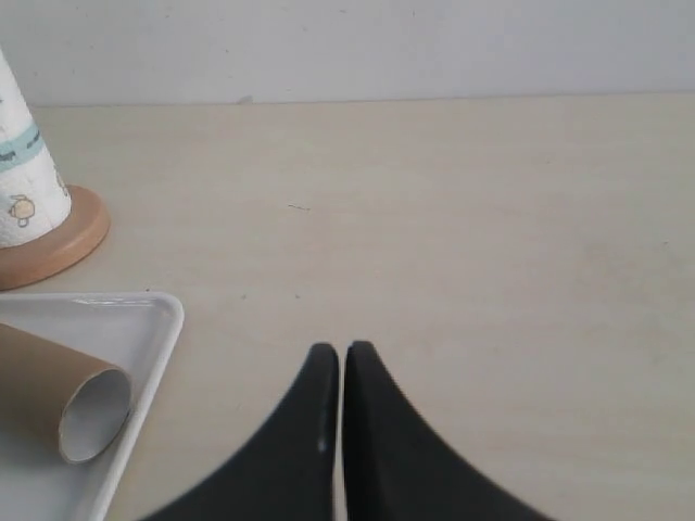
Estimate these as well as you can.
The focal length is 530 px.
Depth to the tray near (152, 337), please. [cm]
37.3 cm

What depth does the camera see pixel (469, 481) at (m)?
0.068 m

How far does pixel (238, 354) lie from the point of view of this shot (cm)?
35.7 cm

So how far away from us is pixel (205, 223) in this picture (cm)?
48.6 cm

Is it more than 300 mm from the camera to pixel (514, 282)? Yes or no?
yes

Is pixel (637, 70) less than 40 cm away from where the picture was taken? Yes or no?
no

